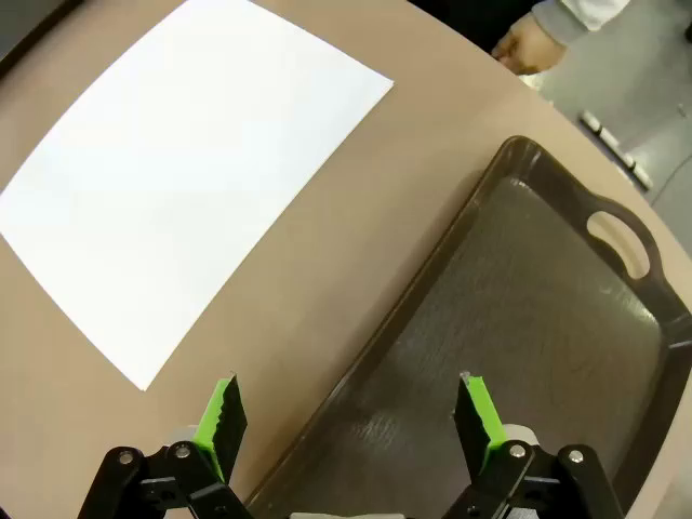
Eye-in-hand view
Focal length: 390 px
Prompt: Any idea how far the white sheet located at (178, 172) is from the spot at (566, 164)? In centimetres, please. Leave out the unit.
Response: 32.3

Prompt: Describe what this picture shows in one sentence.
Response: A gripper with green-lined black fingers is over a tan table holding a white sheet and a brown tray, with a person's hand near the table's edge.

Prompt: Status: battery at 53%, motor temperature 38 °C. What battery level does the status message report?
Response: The battery level is 53%.

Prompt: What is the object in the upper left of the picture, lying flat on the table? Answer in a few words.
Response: A blank white sheet

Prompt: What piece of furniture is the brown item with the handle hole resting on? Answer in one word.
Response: Table

